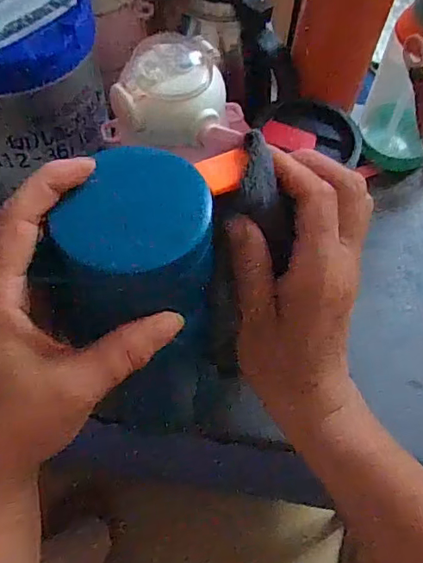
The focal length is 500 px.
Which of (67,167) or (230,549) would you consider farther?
(230,549)

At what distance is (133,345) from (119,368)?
12 mm

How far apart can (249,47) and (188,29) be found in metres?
0.060

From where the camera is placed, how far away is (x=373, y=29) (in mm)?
414

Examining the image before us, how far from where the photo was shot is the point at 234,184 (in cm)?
23.8

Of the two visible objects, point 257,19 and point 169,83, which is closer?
point 169,83

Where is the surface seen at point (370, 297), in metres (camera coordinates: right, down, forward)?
(0.144, 0.014, 0.446)

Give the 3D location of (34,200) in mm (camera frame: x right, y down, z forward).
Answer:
(-76, -35, 219)

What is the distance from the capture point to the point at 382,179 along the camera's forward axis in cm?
51.7

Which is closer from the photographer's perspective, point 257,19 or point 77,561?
point 257,19

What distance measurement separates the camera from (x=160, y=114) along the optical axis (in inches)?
13.80

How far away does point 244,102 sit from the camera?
471mm

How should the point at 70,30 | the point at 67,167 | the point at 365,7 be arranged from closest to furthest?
the point at 67,167
the point at 70,30
the point at 365,7

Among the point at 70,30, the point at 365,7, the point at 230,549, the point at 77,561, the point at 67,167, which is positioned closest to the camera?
the point at 67,167

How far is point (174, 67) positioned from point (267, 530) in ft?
2.297

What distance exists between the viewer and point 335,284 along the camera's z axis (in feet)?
0.762

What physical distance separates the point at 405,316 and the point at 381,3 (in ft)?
0.857

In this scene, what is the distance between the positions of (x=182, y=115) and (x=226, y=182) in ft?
0.439

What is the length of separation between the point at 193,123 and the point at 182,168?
0.404 ft

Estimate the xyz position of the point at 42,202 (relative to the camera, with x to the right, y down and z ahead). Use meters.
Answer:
(-0.074, -0.035, 0.222)

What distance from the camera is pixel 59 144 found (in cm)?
38.5

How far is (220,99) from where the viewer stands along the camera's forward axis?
1.199 ft

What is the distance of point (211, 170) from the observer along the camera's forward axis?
0.243 meters
